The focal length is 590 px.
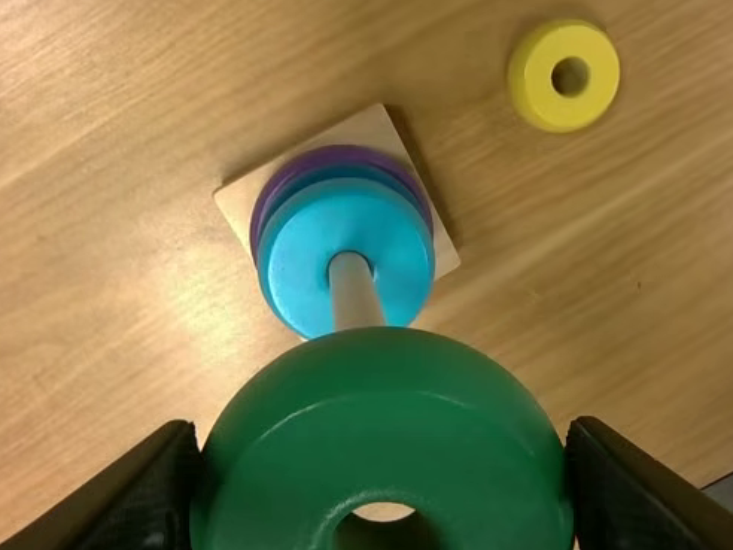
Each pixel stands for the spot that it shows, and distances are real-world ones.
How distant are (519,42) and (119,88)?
0.589ft

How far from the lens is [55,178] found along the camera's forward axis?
262 mm

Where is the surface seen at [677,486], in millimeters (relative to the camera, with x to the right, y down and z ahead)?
(35, 24, 66)

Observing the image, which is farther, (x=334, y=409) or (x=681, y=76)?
(x=681, y=76)

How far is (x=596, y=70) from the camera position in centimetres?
24.6

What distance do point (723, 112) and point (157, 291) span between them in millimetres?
289

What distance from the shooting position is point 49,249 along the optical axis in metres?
0.273

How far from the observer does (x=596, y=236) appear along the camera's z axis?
0.959 ft

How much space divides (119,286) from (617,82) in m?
0.247

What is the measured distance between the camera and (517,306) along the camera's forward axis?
0.301 metres

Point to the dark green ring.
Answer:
[383, 403]

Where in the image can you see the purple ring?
(338,158)

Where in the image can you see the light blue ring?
(301,246)

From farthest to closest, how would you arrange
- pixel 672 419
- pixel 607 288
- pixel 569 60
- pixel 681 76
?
pixel 672 419
pixel 607 288
pixel 681 76
pixel 569 60

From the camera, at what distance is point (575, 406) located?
0.323 metres

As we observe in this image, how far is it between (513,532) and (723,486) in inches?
13.78

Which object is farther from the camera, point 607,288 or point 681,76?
point 607,288

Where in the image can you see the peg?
(355, 292)

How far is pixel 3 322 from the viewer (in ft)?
0.927

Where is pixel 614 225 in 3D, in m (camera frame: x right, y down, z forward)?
(0.125, -0.025, 0.291)

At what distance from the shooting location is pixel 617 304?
1.002 feet
